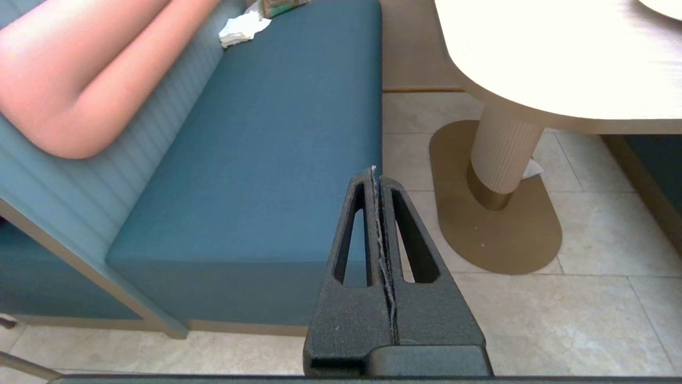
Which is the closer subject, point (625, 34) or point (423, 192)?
point (625, 34)

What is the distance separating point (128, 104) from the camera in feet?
1.976

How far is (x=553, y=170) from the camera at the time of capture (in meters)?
1.260

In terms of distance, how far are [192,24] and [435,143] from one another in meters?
0.941

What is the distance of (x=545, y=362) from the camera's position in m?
0.853

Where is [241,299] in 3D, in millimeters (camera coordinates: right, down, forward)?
(-204, 215, 726)

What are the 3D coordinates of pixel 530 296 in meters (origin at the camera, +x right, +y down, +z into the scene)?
(0.534, 0.278, 0.962)

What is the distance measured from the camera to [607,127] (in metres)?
0.360

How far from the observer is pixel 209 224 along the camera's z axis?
635 millimetres

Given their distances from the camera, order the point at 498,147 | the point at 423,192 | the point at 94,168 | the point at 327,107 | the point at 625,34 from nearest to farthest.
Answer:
the point at 625,34 → the point at 94,168 → the point at 327,107 → the point at 498,147 → the point at 423,192

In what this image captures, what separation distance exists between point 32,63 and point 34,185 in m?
0.168

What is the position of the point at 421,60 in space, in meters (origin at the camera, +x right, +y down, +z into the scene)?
(0.355, -0.589, 1.507)

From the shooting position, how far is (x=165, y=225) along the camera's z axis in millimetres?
641

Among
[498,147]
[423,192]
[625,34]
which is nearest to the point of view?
[625,34]

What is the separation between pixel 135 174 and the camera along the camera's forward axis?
0.689 metres

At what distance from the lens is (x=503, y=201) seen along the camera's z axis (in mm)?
1131

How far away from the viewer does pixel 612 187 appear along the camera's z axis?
1193mm

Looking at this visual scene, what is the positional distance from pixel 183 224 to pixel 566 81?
2.061 ft

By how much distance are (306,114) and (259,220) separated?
0.313 m

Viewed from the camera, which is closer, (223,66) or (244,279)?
(244,279)

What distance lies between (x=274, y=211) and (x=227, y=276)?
0.144 m

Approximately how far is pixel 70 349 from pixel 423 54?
161.9cm

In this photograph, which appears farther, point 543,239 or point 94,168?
point 543,239
